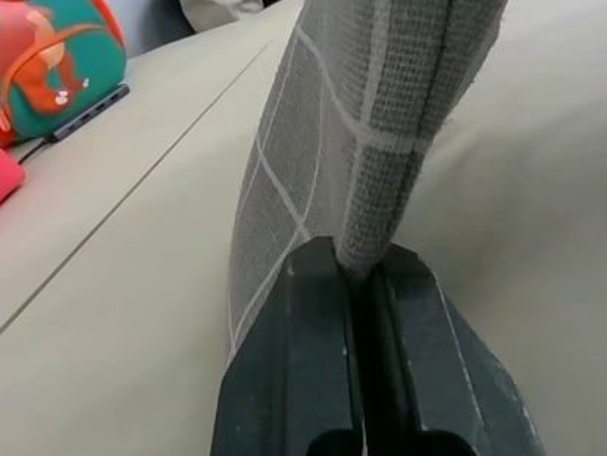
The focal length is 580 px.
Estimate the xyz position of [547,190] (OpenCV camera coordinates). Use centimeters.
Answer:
(9.4, -1.5, 22.0)

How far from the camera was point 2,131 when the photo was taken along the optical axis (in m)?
0.641

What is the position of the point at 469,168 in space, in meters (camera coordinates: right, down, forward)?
(0.073, -0.027, 0.252)

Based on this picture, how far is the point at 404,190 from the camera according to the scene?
7.3 cm

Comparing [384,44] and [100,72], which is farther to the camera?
[100,72]

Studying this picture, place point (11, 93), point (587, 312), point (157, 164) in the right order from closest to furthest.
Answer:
point (587, 312), point (157, 164), point (11, 93)

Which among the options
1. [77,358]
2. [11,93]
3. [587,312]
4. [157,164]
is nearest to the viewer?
[587,312]

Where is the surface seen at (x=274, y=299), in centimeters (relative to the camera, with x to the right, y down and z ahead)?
(-0.4, 0.9, 7.3)

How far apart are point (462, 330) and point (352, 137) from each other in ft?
0.090

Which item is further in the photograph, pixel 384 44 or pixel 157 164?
pixel 157 164

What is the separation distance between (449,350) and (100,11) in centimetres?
81.1

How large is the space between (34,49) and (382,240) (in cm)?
70.9

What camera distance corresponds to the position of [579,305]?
0.554 ft

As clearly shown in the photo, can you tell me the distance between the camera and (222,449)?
0.198ft

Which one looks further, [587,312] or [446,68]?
[587,312]

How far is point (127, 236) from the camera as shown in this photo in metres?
0.331

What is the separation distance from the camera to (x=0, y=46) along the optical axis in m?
0.642

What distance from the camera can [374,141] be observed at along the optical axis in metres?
0.070

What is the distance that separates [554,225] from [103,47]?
67.8 centimetres

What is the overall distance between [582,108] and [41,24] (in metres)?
0.646

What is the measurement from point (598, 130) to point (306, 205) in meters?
0.169

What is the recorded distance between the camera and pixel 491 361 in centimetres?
6.6

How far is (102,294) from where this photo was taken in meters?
0.284
